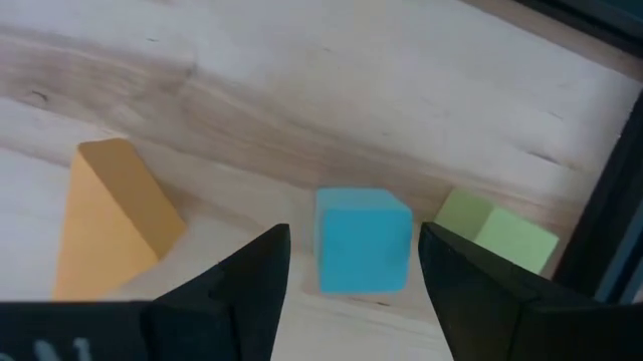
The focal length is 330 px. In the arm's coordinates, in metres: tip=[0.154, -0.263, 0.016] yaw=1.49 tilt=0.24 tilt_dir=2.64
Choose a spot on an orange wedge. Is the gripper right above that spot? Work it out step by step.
Orange wedge: pixel (114, 212)
Going straight down, the gripper lands at: (357, 238)
Offset right in the picture ≈ -0.074 m
Offset up in the picture ≈ 0.011 m
Picture right, in the arm's axes = (cos(yaw), sin(yaw)) = (cos(1.49), sin(1.49)) = (0.081, 0.997)
Picture up, in the arm's axes = (-sin(yaw), cos(yaw)) = (-0.997, 0.081)
Move = offset right × picture right + offset up × picture up = -0.074 × (0.081, 0.997) + 0.011 × (-0.997, 0.081) = (-0.017, -0.073) m
New position = tip + move = (0.154, -0.263) + (-0.017, -0.073) = (0.137, -0.336) m
Length of the move = √((-0.017)² + (-0.073)²) = 0.075 m
Lined up (within 0.02 m)? 0.075 ≥ 0.02, so no
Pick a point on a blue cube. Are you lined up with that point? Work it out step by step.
Blue cube: pixel (362, 239)
Going straight down, the gripper lands at: (357, 238)
Offset right in the picture ≈ 0.000 m
Offset up in the picture ≈ 0.003 m
Picture right, in the arm's axes = (cos(yaw), sin(yaw)) = (cos(1.49), sin(1.49)) = (0.081, 0.997)
Picture up, in the arm's axes = (-sin(yaw), cos(yaw)) = (-0.997, 0.081)
Move = offset right × picture right + offset up × picture up = 0.000 × (0.081, 0.997) + 0.003 × (-0.997, 0.081) = (-0.003, 0.000) m
New position = tip + move = (0.154, -0.263) + (-0.003, 0.000) = (0.151, -0.263) m
Length of the move = √((-0.003)² + 0.000²) = 0.003 m
Lined up (within 0.02 m)? 0.003 < 0.02, so yes
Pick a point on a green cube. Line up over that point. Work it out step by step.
Green cube: pixel (497, 230)
Going straight down, the gripper lands at: (357, 238)
Offset right in the picture ≈ 0.048 m
Offset up in the picture ≈ 0.003 m
Picture right, in the arm's axes = (cos(yaw), sin(yaw)) = (cos(1.49), sin(1.49)) = (0.081, 0.997)
Picture up, in the arm's axes = (-sin(yaw), cos(yaw)) = (-0.997, 0.081)
Move = offset right × picture right + offset up × picture up = 0.048 × (0.081, 0.997) + 0.003 × (-0.997, 0.081) = (0.001, 0.048) m
New position = tip + move = (0.154, -0.263) + (0.001, 0.048) = (0.155, -0.215) m
Length of the move = √(0.001² + 0.048²) = 0.048 m
Already lined up (within 0.02 m)? 0.048 ≥ 0.02, so no
